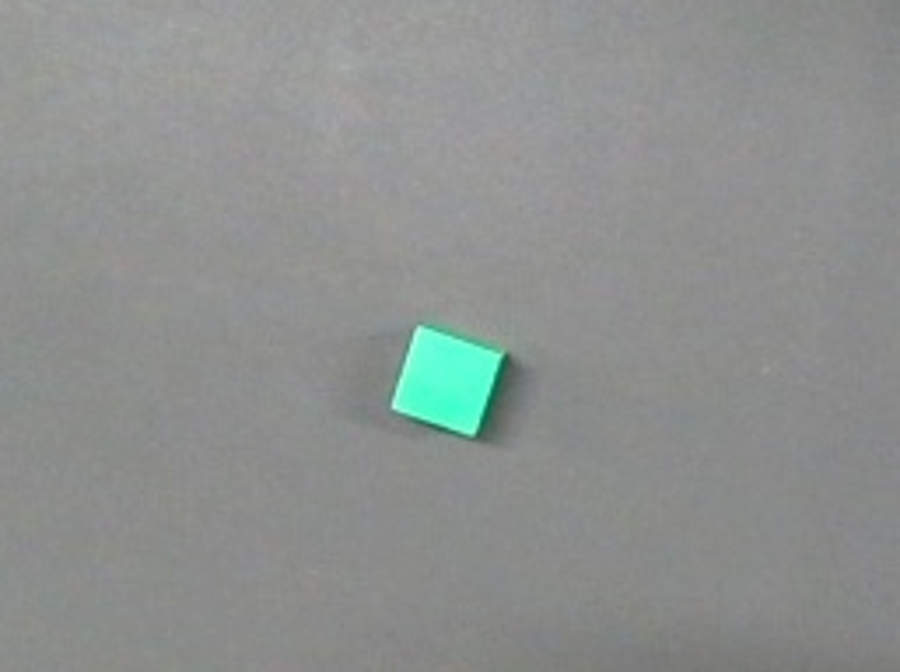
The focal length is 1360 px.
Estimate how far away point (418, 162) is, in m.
0.557
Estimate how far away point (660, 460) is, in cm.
57.2
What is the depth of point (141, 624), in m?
0.585
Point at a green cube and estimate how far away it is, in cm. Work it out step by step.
Position in the image: (450, 372)
Opposite edges: (432, 425), (461, 338)
Span in pixels = √((461 - 432)² + (425 - 338)²) = 92 px
Actual span ≈ 3.6 cm
Distance = focal length × actual span / span in pixels = 1360 × 3.6 / 92 = 53.2 cm
